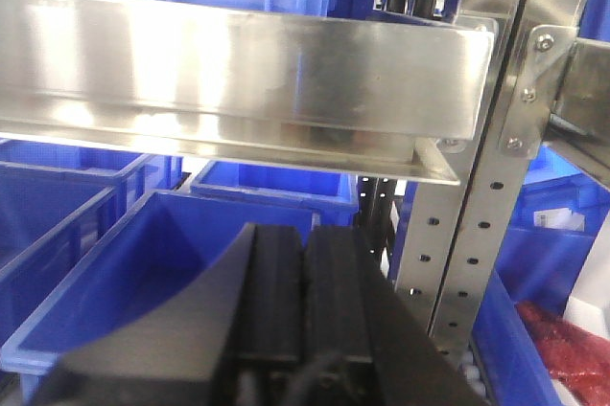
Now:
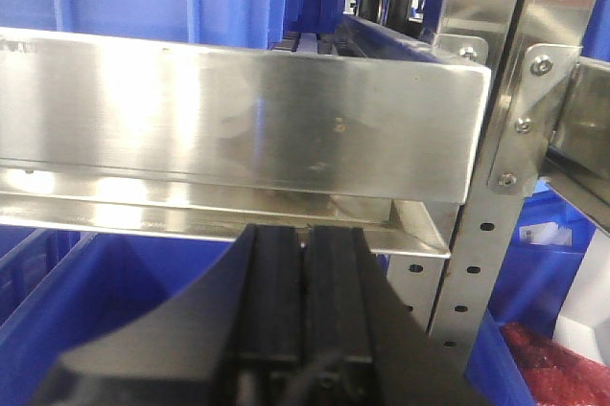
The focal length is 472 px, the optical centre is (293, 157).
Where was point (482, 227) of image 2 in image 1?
[493, 186]
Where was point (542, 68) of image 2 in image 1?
[544, 45]
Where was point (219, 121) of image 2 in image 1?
[285, 72]
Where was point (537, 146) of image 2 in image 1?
[541, 114]
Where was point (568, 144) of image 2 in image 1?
[567, 112]
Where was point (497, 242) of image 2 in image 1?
[505, 200]
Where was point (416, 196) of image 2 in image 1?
[434, 134]
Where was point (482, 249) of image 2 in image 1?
[492, 206]
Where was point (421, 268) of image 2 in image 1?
[438, 221]
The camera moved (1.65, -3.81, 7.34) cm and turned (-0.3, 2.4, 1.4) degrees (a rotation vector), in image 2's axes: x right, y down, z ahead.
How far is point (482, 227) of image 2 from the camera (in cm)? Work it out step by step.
In image 1: (493, 186)
Lens distortion: small
Without the rotation = (493, 186) rotated by (0.3, -2.4, -1.4) degrees = (471, 178)
Shift in y = 178 - 227 = -49 px
Pixels from centre = 178 - 157 = 21 px
Depth = (focal length * move down - pixels from centre * move ahead) / shift = (472 * (-3.81) - 21 * 7.34) / (-49) = (-1798.32 - 154.14) / (-49) = -1952.46 / (-49) = 39.8 cm
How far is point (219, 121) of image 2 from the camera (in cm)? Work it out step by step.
In image 1: (285, 72)
Lens distortion: small
Without the rotation = (285, 72) rotated by (0.3, -2.4, -1.4) degrees = (263, 70)
Shift in y = 70 - 121 = -51 px
Pixels from centre = 70 - 157 = -87 px
Depth = (focal length * move down - pixels from centre * move ahead) / shift = (472 * (-3.81) - (-87) * 7.34) / (-51) = (-1798.32 - (-638.58)) / (-51) = -1159.74 / (-51) = 22.7 cm
